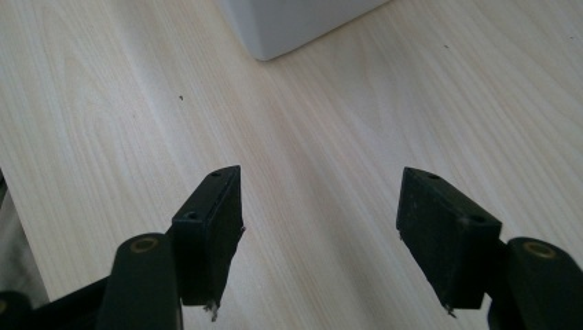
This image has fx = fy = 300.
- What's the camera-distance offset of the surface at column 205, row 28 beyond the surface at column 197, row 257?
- approximately 141 millimeters
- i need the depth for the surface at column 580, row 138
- approximately 199 millimeters
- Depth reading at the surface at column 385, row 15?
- approximately 212 millimeters
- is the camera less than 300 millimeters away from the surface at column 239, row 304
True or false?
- true
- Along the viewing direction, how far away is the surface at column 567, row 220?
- approximately 192 millimeters
